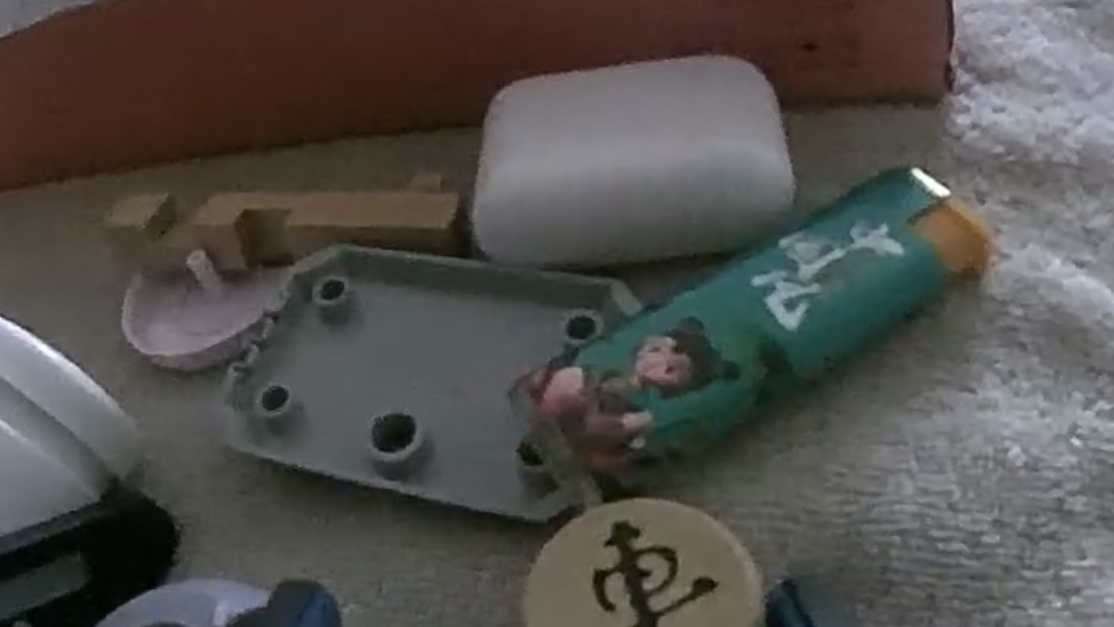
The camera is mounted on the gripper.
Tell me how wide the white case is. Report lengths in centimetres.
Something like 5.4 cm.
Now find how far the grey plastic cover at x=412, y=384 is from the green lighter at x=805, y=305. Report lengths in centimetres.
Around 6.3 cm, point to point.
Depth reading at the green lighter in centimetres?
The camera is 13.6 cm from the green lighter.
